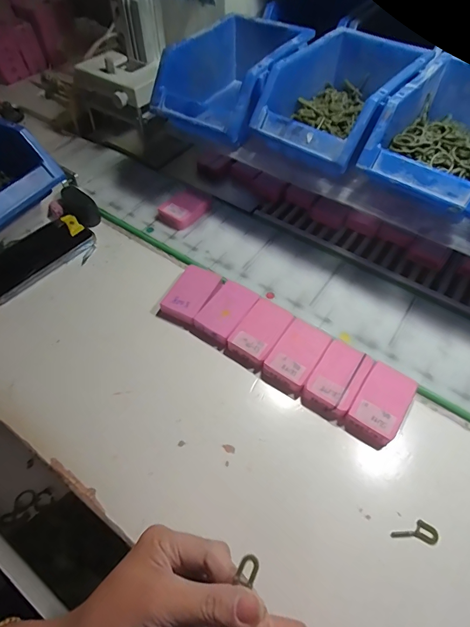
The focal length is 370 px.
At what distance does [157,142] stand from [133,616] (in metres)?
0.651

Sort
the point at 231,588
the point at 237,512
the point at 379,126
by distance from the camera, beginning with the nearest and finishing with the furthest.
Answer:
the point at 231,588
the point at 237,512
the point at 379,126

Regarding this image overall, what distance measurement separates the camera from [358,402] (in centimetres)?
35.1

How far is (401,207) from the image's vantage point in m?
0.382

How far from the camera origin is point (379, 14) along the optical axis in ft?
1.694

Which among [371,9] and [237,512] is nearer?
[237,512]

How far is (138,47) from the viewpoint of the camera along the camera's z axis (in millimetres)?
544

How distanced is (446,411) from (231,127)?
0.366 meters

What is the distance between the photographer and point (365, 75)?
45.1cm

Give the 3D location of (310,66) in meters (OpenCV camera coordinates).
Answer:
(0.088, -0.289, 0.434)

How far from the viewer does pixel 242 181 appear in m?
0.564

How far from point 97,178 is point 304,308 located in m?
0.385

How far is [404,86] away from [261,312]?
10.36 inches

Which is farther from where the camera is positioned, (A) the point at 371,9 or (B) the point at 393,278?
(A) the point at 371,9

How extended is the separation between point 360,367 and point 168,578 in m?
0.245

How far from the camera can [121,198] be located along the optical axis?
0.542 metres

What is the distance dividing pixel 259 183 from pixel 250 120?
152mm

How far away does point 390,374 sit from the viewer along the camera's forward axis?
36.7 centimetres

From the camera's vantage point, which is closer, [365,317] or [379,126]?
[379,126]

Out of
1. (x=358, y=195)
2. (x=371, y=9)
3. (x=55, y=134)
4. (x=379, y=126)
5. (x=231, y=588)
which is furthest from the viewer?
(x=55, y=134)

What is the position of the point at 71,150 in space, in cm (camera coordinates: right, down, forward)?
(-27.6, -27.6, 62.9)

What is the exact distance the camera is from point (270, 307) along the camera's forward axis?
416 mm

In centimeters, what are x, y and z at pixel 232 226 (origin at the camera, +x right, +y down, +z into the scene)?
(-0.4, -11.9, 50.9)
